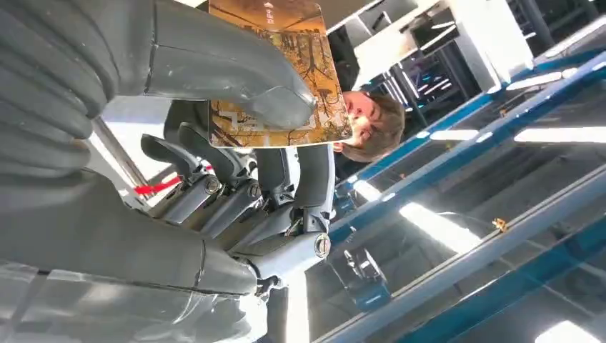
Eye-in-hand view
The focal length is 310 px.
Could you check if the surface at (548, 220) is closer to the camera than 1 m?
nope
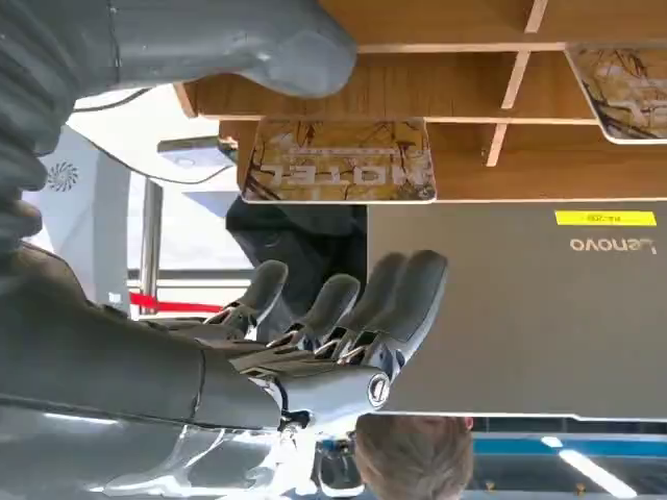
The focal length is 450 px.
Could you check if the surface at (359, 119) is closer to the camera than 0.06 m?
nope
